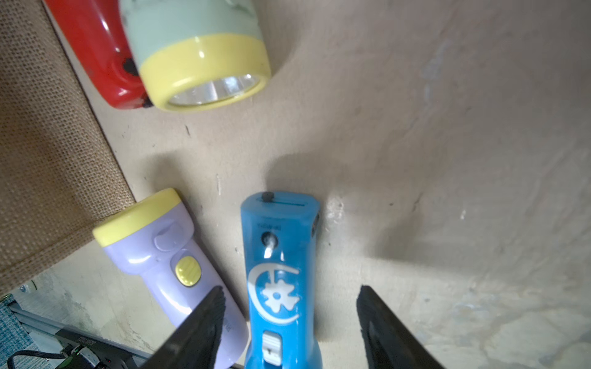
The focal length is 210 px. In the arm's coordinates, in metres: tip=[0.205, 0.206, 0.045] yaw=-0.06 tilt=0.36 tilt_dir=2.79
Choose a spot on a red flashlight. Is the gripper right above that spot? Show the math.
Red flashlight: at (89, 19)
Going straight down, the gripper lands at: (294, 298)
Error right in the image: about -0.083 m
Error up in the image: about 0.107 m
Image right, in the arm's axes = (cos(yaw), sin(yaw)) = (cos(-0.06), sin(-0.06)) = (0.998, -0.060)
Image up, in the arm's axes = (-sin(yaw), cos(yaw)) = (0.060, 0.998)
Move = error right * image right + error up * image up = -0.083 * (0.998, -0.060) + 0.107 * (0.060, 0.998) = (-0.076, 0.112) m
New position = tip + move = (0.205, 0.206) + (-0.076, 0.112) = (0.129, 0.318) m
Length of the move = sqrt((-0.076)^2 + 0.112^2) = 0.135 m
Lined up (within 0.02 m)? 0.135 >= 0.02, so no
